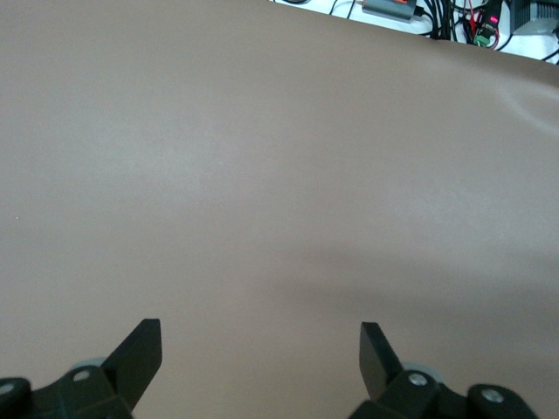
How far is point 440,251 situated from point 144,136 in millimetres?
603

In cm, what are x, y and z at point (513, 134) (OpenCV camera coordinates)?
(44.8, -15.2, 65.1)

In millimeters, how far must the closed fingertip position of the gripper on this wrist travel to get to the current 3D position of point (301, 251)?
482

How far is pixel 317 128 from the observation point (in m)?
0.636

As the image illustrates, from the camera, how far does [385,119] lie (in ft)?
2.100

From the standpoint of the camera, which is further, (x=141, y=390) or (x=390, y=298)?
(x=390, y=298)

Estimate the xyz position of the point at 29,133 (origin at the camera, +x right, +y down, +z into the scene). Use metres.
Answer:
(-0.464, -0.145, 0.615)

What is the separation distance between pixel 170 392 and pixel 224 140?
1.611 ft

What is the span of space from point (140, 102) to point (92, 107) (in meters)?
0.088

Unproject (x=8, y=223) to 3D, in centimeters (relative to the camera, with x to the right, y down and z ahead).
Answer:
(-50.6, 1.8, 61.9)

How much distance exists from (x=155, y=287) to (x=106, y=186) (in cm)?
20.9

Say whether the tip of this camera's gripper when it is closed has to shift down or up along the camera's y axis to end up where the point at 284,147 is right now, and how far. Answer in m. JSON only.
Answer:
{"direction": "up", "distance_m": 0.185}

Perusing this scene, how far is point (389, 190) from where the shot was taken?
646 mm

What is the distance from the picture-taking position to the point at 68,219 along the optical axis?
0.624 meters

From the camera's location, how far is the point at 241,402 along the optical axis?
0.649 m

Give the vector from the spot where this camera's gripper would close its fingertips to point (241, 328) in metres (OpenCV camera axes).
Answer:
(-0.067, 0.158, 0.480)

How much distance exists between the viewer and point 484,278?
659mm

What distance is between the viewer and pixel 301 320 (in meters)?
0.648

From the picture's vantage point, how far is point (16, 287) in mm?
624

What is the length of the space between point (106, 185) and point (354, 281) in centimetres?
49.8

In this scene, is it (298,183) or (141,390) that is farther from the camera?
(298,183)

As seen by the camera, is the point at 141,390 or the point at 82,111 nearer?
the point at 141,390

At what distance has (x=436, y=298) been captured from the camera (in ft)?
2.156

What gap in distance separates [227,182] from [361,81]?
31.6cm

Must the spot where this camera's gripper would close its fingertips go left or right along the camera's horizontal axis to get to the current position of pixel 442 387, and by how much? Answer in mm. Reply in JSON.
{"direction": "right", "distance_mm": 60}
